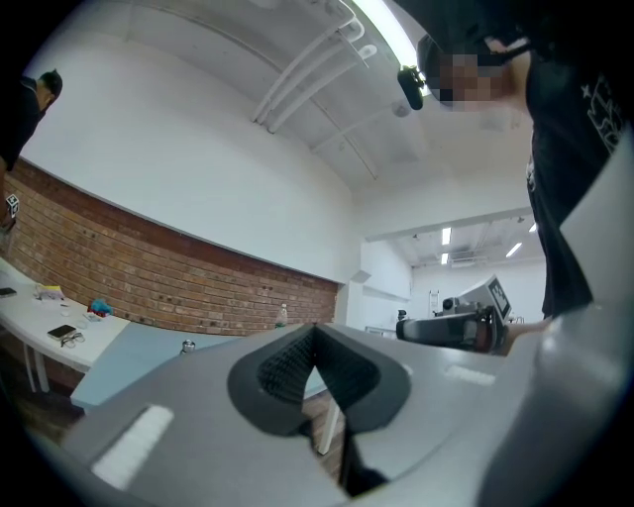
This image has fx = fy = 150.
Q1. what is distance between the surface at (359, 211) and the surface at (291, 264)
Give it in cm.
A1. 152.8 cm

Q2. Find the distance between the surface at (359, 211) and the camera. Give it in cm.
A2. 230.6 cm

Q3. I'm trying to tell which is farther from the camera, the surface at (291, 264) or the surface at (403, 244).
A3. the surface at (403, 244)

Q4. Does the surface at (347, 339) fall at a range of less than 6 cm from the camera? Reply YES or NO.
A4. NO

Q5. How far is the surface at (220, 253) from where the picture was taken? Give it in cm.
A5. 104.1 cm

Q6. How far is the surface at (229, 188) from me, looking through this camera? Give it in cm.
A6. 101.1 cm

Q7. Say the depth of the surface at (201, 229). Give it in cm.
A7. 85.1 cm

